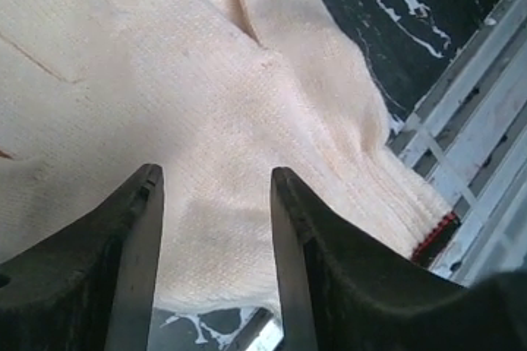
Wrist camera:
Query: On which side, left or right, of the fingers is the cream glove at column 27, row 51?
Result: Pretty sure it's left.
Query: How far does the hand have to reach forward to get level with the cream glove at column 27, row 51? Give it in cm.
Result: Estimated 4.0 cm.
